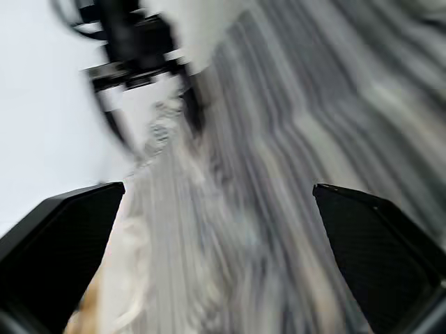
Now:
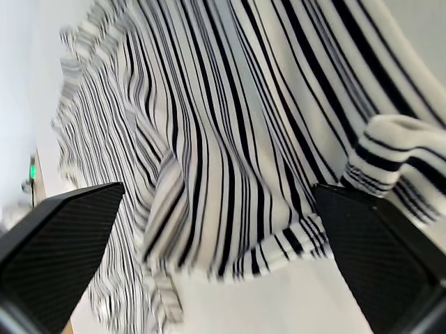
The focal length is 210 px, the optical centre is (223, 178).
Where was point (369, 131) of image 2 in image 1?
moved
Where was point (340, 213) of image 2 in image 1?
on the gripper
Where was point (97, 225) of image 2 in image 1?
on the gripper
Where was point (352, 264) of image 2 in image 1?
on the gripper
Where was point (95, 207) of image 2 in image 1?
on the gripper
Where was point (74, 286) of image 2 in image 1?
on the gripper
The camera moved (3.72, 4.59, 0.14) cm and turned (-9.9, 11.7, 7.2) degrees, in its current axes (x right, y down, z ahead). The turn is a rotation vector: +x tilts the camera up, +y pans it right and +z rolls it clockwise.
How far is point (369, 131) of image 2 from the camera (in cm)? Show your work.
In image 1: it moved, so can't triangulate
Depth ≈ 6.6 cm
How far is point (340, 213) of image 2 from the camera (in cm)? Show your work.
In image 1: it moves with the camera, so can't triangulate
Depth ≈ 7.4 cm
